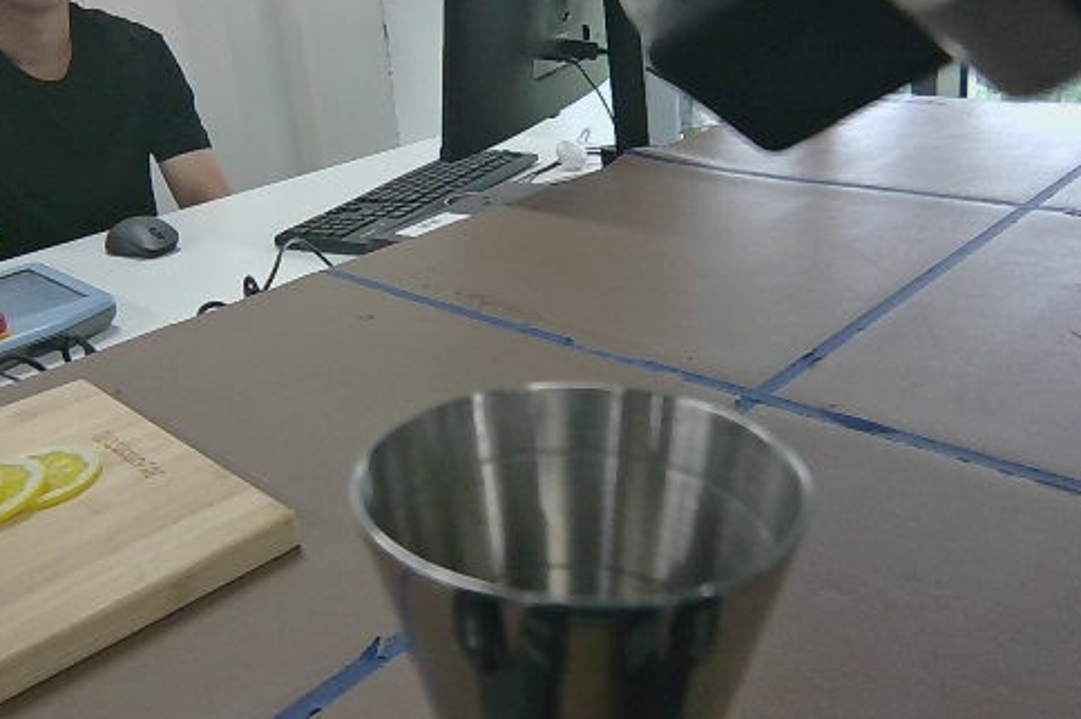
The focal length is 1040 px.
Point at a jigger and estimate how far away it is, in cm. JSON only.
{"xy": [581, 541], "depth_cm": 13.9}
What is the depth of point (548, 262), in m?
0.810
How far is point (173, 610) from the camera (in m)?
0.424
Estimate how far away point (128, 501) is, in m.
0.483
